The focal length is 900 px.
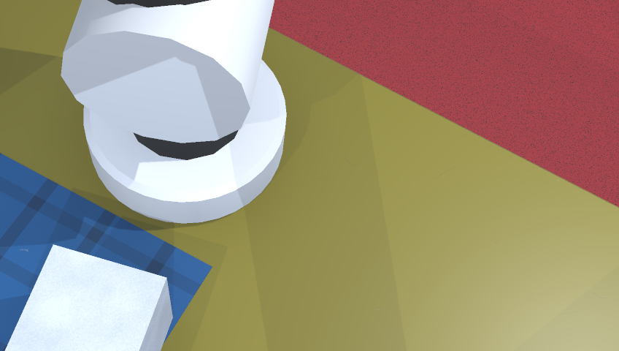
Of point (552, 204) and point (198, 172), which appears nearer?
point (198, 172)

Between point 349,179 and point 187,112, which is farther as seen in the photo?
point 349,179

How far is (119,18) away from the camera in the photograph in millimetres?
376

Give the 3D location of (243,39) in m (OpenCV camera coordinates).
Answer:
(-0.029, -0.060, 0.398)

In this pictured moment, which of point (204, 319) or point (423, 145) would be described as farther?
point (423, 145)

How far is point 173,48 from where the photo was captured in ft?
1.235

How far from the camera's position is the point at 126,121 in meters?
0.435

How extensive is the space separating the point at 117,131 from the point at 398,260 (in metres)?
0.174

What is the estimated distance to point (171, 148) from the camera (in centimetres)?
48.2

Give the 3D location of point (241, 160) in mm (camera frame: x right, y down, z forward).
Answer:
(-38, -8, 494)

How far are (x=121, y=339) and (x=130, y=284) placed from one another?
0.027 metres

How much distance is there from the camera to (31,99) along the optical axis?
1.777 feet

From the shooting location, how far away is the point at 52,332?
0.416 metres

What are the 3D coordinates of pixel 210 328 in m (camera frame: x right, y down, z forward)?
(-0.053, 0.083, 0.484)

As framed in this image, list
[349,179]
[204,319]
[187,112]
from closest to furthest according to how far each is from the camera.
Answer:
[187,112] < [204,319] < [349,179]

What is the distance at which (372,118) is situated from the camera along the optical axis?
0.556 m

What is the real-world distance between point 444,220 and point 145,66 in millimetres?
216

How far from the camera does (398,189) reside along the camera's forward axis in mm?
534

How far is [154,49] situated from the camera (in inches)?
14.92

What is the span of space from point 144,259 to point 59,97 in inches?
4.73

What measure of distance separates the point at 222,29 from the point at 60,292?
5.84 inches

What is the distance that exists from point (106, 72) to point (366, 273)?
191 millimetres

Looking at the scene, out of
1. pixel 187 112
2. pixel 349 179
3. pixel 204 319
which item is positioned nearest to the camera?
pixel 187 112
